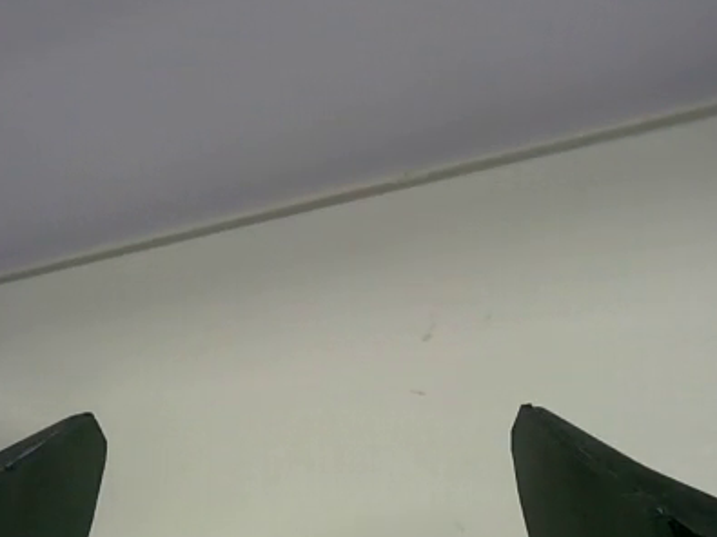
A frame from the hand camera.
(1) How far off is the surface at [481, 398] from whoever took this picture (inches)? Number only.
Solution: 18.1
(2) What's the camera's distance to the surface at [414, 380] (inches)? Number only.
Solution: 19.3
(3) What is the depth value of the surface at [558, 280] (inches)? Number only.
Solution: 20.4
(4) What's the distance to the surface at [147, 95] from the camera position (inches)? Number only.
Solution: 27.1
(5) distance from camera to the surface at [668, 238] (inches)? Number only.
Solution: 20.2
